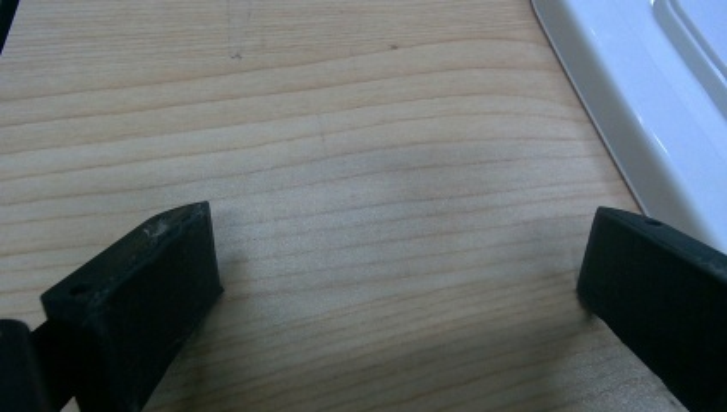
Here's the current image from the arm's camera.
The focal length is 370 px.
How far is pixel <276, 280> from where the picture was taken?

9.5 centimeters

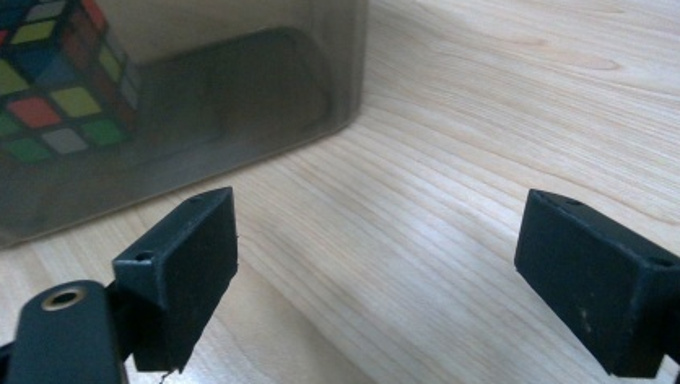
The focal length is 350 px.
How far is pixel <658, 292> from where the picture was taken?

6.2 centimeters

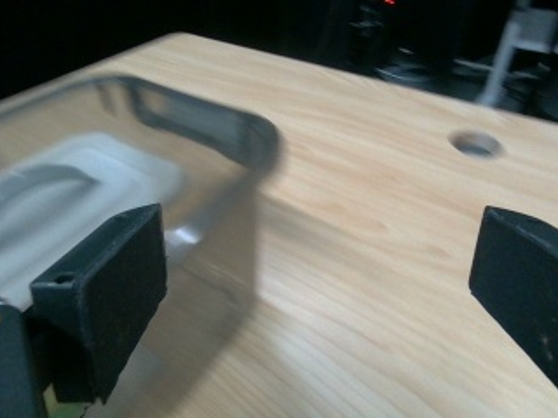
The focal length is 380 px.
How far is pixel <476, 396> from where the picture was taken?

21.0 centimeters

